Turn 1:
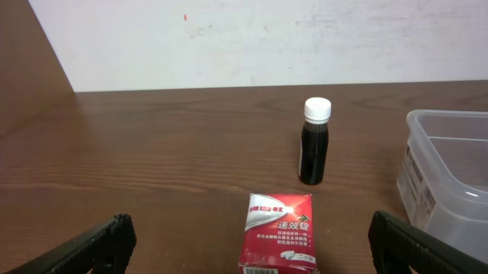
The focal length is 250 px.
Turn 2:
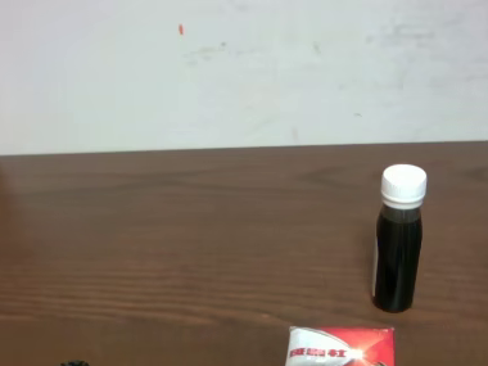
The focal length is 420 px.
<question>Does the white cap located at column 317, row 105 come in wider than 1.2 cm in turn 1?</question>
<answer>yes</answer>
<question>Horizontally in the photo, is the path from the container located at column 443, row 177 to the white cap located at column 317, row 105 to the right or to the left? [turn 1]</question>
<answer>left</answer>
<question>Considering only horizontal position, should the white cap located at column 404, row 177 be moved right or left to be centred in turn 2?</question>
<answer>left</answer>
